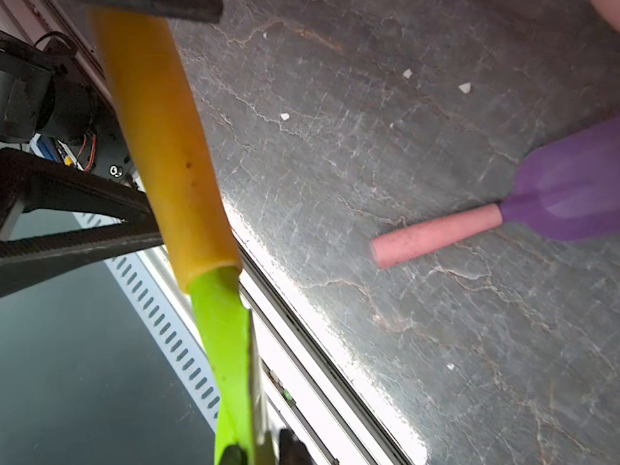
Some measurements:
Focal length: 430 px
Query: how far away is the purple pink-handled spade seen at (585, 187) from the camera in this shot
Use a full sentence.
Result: The distance between the camera and the purple pink-handled spade seen at (585, 187) comes out to 33.7 centimetres.
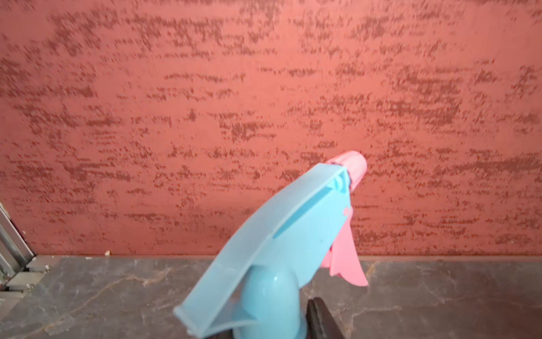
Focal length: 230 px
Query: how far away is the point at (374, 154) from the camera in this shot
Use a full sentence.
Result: The distance between the camera and the point at (374, 154) comes out to 27.2 centimetres.
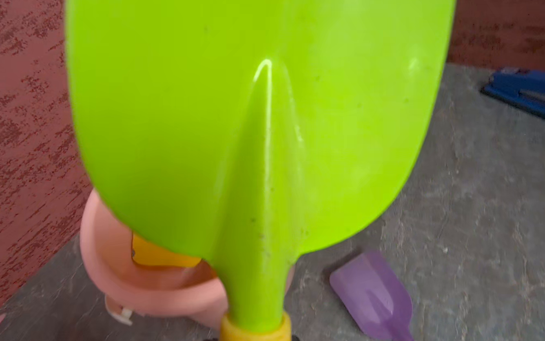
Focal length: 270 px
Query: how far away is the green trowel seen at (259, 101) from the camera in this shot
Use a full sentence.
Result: The distance between the camera and the green trowel seen at (259, 101) comes out to 6.2 centimetres.
